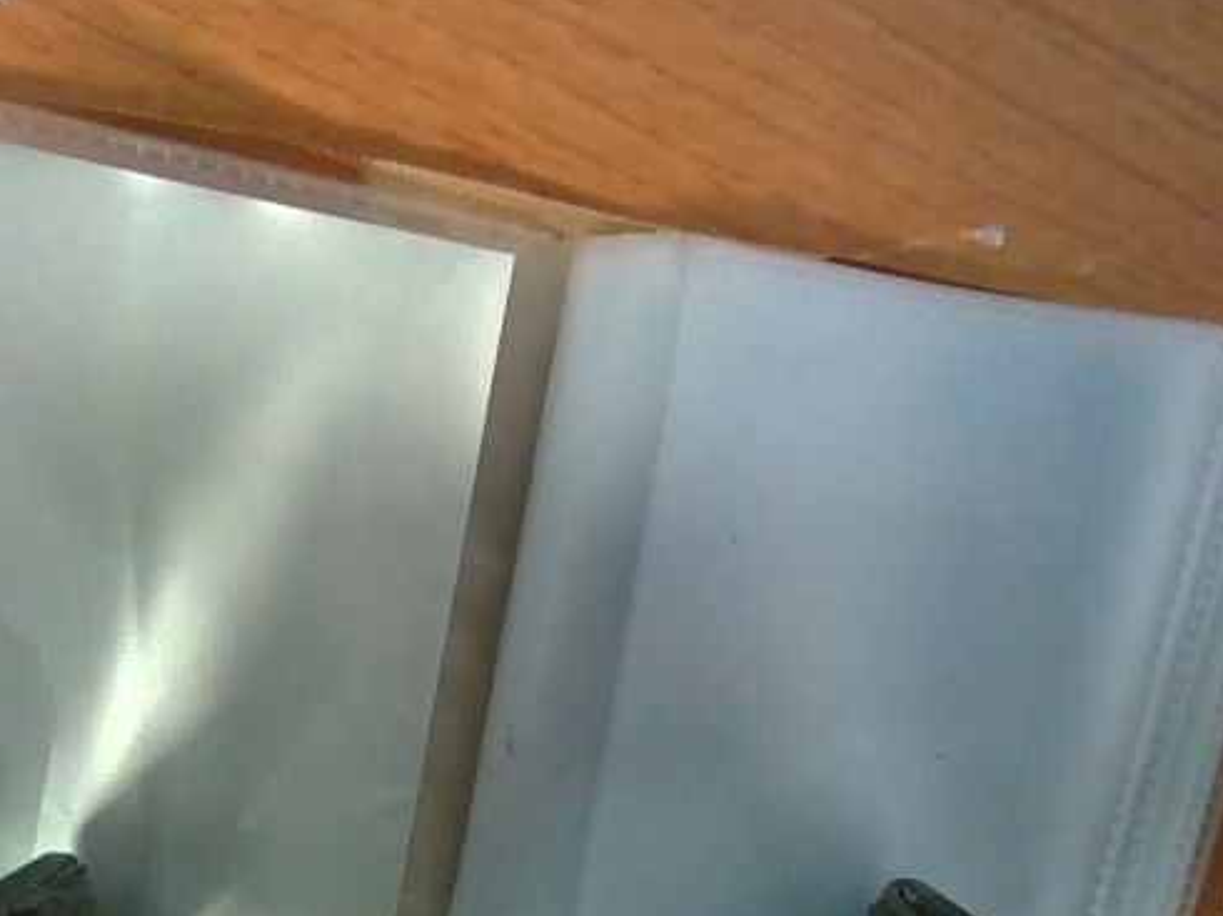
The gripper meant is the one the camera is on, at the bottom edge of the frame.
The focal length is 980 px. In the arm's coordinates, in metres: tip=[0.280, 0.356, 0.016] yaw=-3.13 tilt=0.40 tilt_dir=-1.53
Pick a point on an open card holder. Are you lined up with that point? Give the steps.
Open card holder: at (502, 610)
Going straight down, the gripper lands at: (491, 912)
Gap right in the picture ≈ 0.001 m
Gap up in the picture ≈ 0.029 m
Picture right, in the arm's axes = (cos(yaw), sin(yaw)) = (cos(-3.13), sin(-3.13)) = (-1.000, -0.012)
Picture up, in the arm's axes = (-sin(yaw), cos(yaw)) = (0.012, -1.000)
Move = gap right × picture right + gap up × picture up = 0.001 × (-1.000, -0.012) + 0.029 × (0.012, -1.000) = (-0.001, -0.029) m
New position = tip + move = (0.280, 0.356) + (-0.001, -0.029) = (0.279, 0.327) m
Distance to move = √((-0.001)² + (-0.029)²) = 0.029 m
Lined up (within 0.02 m)? 0.029 ≥ 0.02, so no
